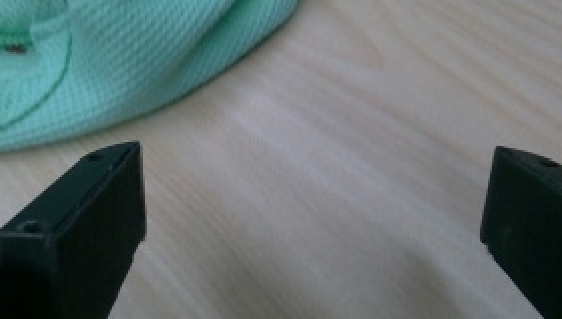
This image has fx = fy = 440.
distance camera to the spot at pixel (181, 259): 12.2 cm.
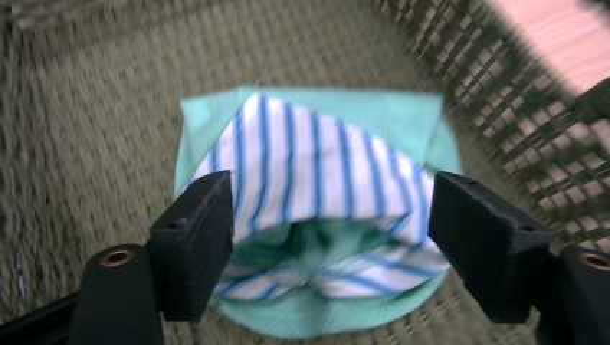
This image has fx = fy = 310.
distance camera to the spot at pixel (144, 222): 18.9 cm.
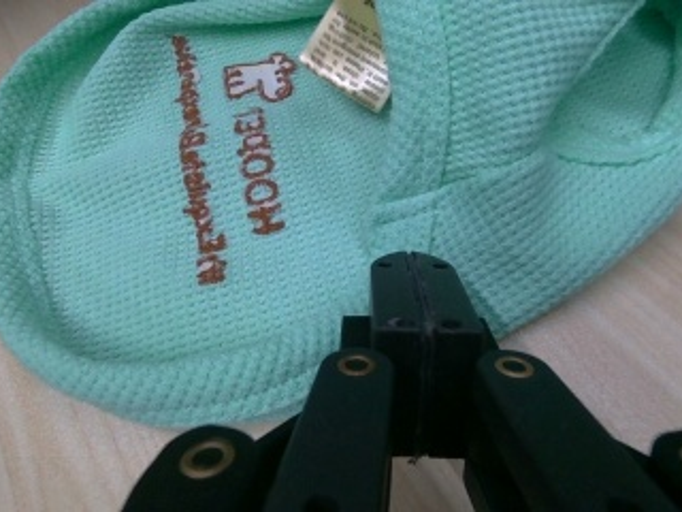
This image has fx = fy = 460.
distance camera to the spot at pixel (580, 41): 8.3 cm.
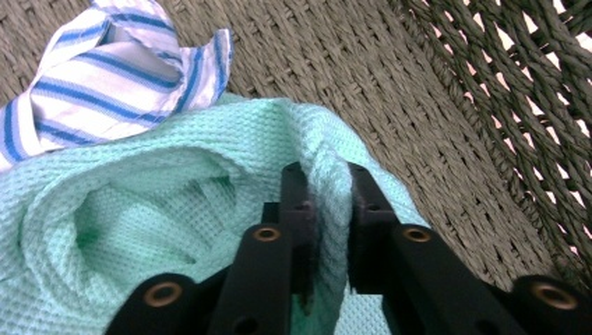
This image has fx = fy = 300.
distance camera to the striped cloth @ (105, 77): 10.5 cm.
